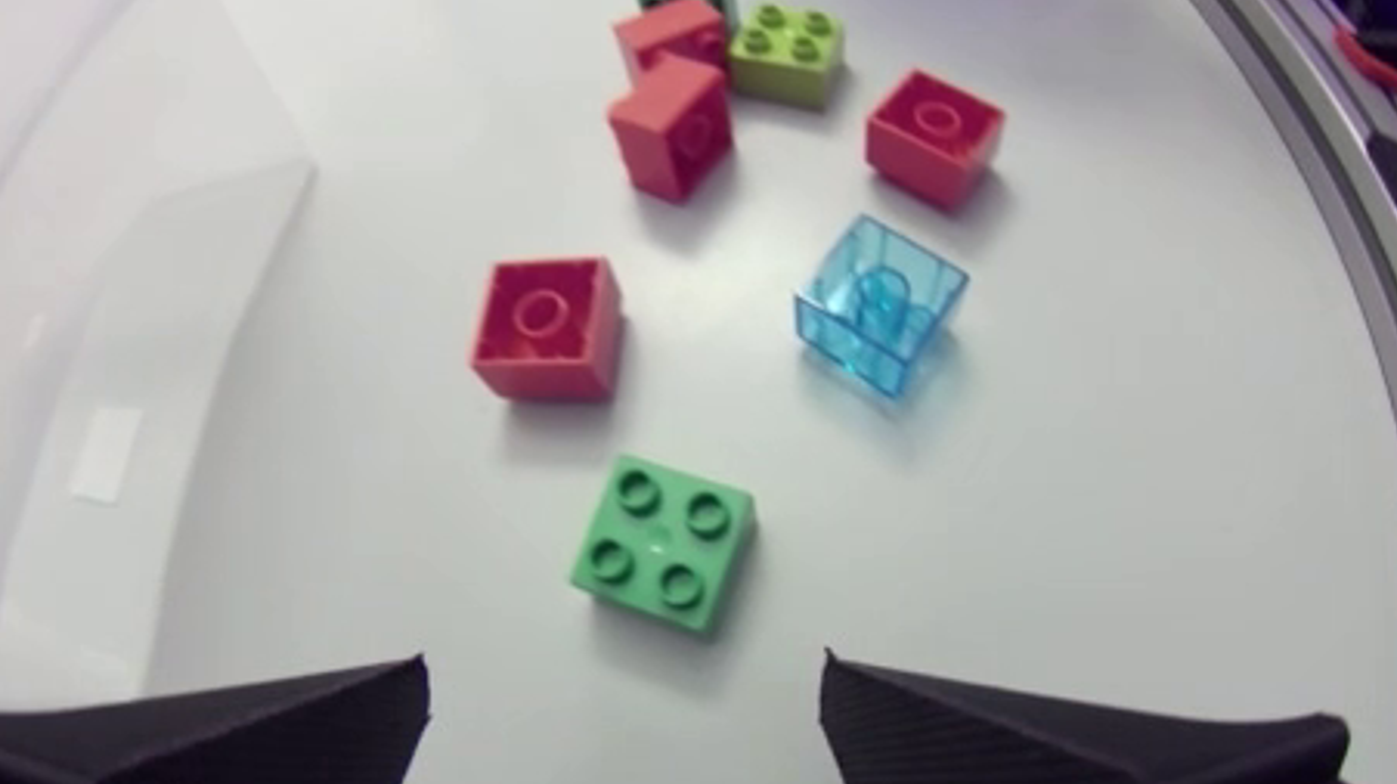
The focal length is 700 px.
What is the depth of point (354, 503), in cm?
19.2
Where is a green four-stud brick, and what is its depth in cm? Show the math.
Position in the image: (667, 543)
Edge pixels: (594, 515), (736, 569)
Size in the image = √((736 - 594)² + (569 - 515)²) = 152 px
Physical size ≈ 3.3 cm
Depth = focal length × physical size / size in the image = 700 × 3.3 / 152 = 15.2 cm
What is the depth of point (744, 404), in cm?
17.4
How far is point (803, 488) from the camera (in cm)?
16.4
